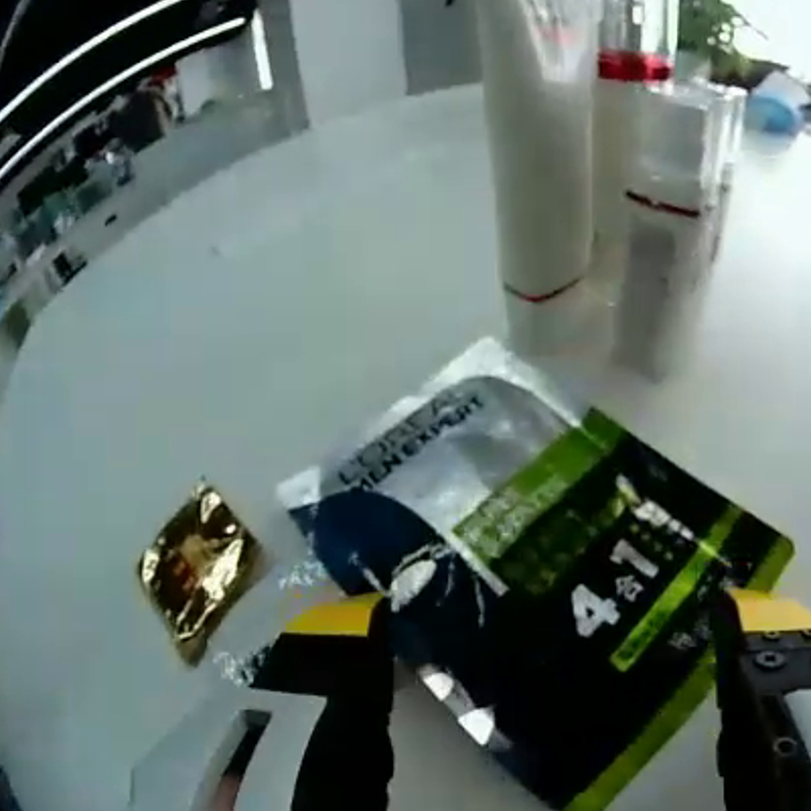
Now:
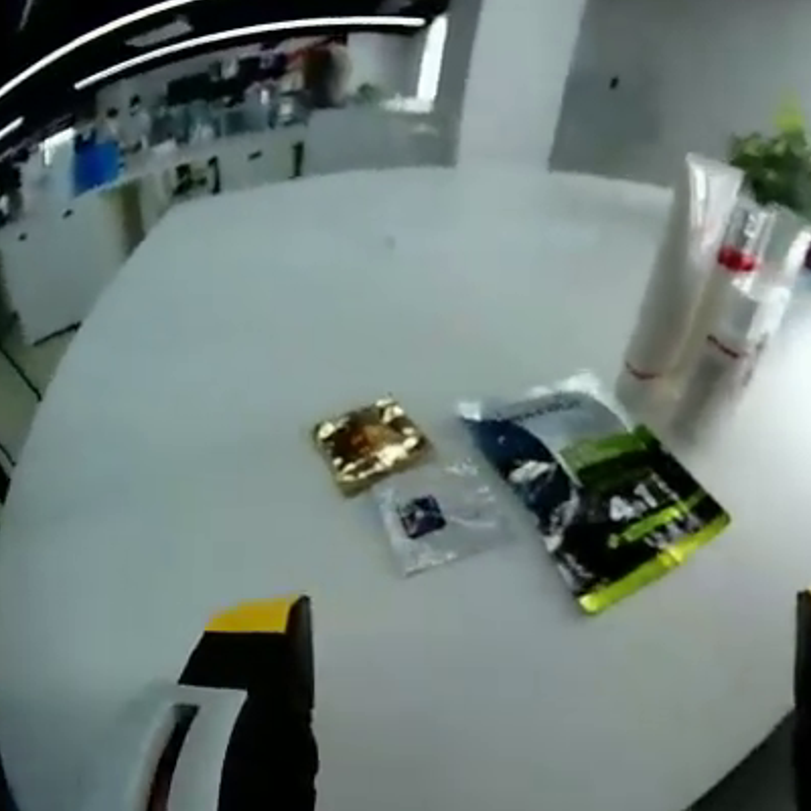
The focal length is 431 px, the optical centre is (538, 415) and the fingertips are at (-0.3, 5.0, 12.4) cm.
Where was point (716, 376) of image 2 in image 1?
[668, 256]
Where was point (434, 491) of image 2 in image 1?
[276, 629]
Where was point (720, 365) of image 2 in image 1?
[669, 236]
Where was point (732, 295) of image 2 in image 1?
[649, 112]
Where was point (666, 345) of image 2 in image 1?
[560, 234]
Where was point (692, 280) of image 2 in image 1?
[565, 113]
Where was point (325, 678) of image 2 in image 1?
out of view
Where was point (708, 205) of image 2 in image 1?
out of view
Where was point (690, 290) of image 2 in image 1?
[567, 131]
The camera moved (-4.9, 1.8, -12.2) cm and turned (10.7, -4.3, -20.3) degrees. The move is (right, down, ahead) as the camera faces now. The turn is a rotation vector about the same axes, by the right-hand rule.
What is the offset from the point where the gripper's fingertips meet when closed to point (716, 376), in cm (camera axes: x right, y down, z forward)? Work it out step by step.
Same point in image 1: (668, 256)
Lens distortion: noticeable, but triangulation still works here
Without the rotation = (668, 256) rotated by (-10.7, 4.3, 20.3) degrees = (731, 397)
Disparity in y = 397 - 376 = 21 px
Pixels from centre = 397 - 415 = -18 px
Depth = (focal length * move down - pixels from centre * move ahead) / disparity = (431 * 1.8 - (-18) * (-12.2)) / 21 = (775.8 - 219.6) / 21 = 556.2 / 21 = 26.5 cm
Right of the camera ≈ 11.7 cm
Down from the camera ≈ -2.6 cm
From the fingertips = (right, down, depth) - fingertips = (11.7, -2.6, 26.5) - (-0.3, 5.0, 12.4) = (12.0, -7.6, 14.1) cm
Would the fingertips close on that exact spot? no
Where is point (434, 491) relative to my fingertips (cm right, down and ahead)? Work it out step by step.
Same point in image 1: (276, 629)
Lens distortion: too large to triangulate
Depth by eye ≈ 23.6 cm
Right of the camera ≈ -5.9 cm
Down from the camera ≈ 4.3 cm
From the fingertips = (right, down, depth) - fingertips = (-5.9, 4.3, 23.6) - (-0.3, 5.0, 12.4) = (-5.6, -0.7, 11.2) cm
Would the fingertips close on that exact spot? no
